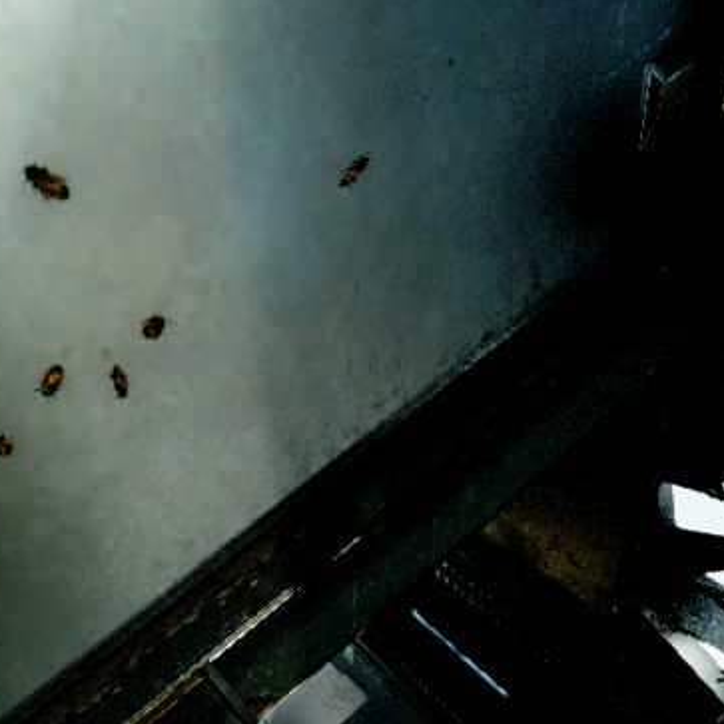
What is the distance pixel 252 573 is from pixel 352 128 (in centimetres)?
64

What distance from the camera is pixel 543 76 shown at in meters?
0.97

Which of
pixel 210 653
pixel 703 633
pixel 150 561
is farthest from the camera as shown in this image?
pixel 703 633

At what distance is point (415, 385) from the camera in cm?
106

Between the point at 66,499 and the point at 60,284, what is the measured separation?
0.83 ft

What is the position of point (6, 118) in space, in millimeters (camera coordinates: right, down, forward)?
(-291, -197, 521)

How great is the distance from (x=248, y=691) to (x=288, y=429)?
56cm

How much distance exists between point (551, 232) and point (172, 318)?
26.8 inches

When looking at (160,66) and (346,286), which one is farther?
(346,286)

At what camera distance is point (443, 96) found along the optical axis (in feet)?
2.80

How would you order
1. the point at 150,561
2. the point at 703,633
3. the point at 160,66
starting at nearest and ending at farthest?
the point at 160,66 < the point at 150,561 < the point at 703,633

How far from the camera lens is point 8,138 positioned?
526mm

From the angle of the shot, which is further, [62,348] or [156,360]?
[156,360]

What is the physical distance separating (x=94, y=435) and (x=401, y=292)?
0.47 meters

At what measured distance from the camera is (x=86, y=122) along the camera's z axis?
57 cm

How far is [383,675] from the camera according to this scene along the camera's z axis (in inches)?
339

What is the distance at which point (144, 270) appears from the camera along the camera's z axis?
0.65 meters

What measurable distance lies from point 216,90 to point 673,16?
30.7 inches

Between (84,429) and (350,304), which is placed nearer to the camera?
(84,429)

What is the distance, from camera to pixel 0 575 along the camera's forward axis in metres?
0.65

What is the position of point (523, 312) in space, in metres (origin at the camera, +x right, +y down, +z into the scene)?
(0.26, -0.07, 1.18)

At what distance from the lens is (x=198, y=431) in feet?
2.56

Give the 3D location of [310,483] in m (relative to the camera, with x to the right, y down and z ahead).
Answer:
(-0.08, 0.19, 0.97)
